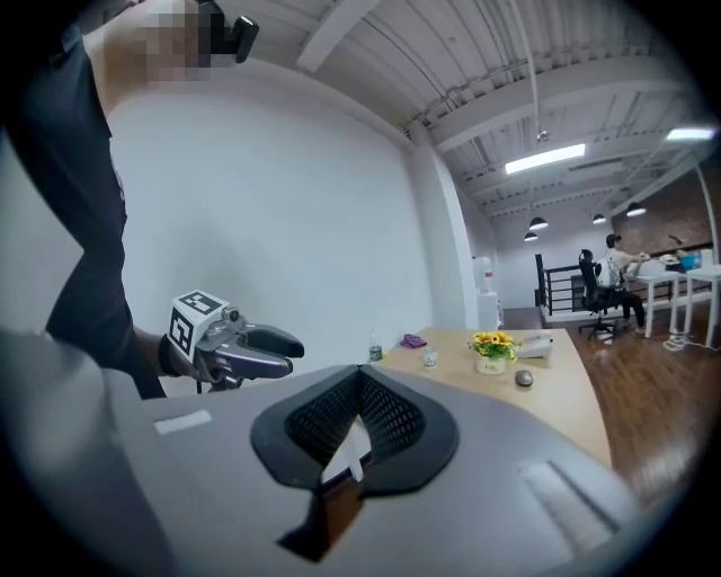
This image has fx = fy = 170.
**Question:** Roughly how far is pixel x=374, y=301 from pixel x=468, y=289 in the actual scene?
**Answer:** They're about 1.10m apart.

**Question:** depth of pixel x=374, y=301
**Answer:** Its depth is about 1.00m.

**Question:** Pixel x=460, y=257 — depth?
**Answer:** Around 1.44m.

